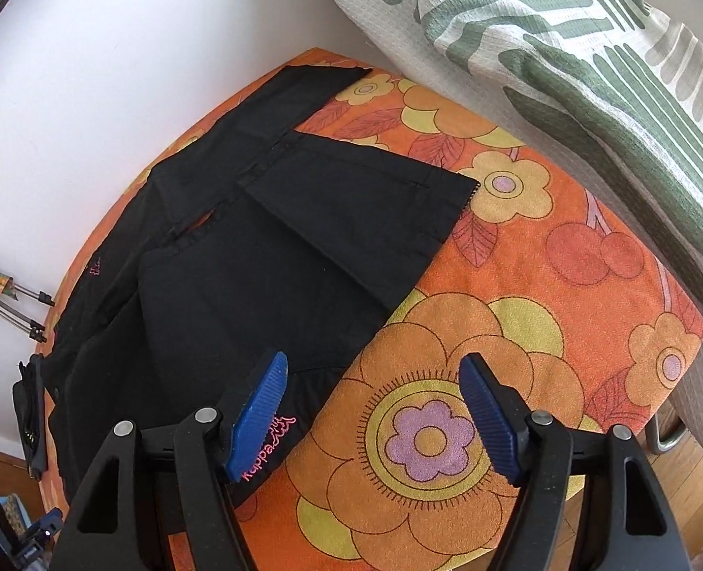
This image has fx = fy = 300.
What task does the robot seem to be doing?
Folding or handling a garment
Along the viewing direction, how far away is the spot seen at x=589, y=89?
~13.1 centimetres
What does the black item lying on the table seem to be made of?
Woven fabric
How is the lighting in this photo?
The scene is fairly evenly lit, and the main details are easy to see.
